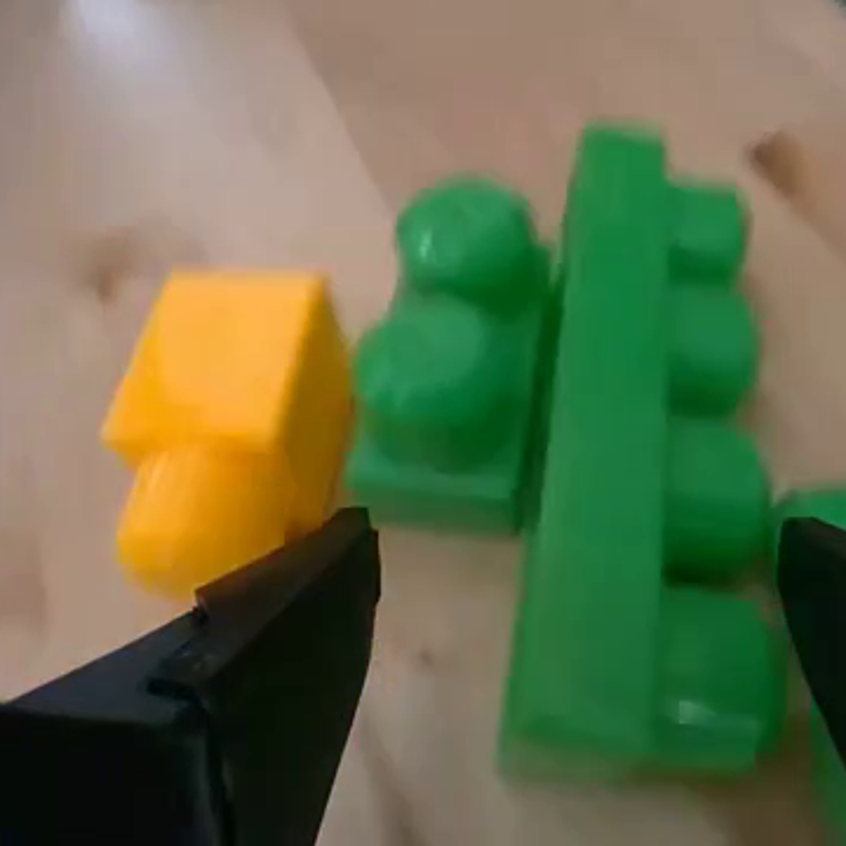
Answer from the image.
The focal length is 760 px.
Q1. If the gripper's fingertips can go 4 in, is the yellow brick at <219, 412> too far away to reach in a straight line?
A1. No.

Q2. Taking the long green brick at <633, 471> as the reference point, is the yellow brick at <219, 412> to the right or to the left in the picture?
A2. Left.

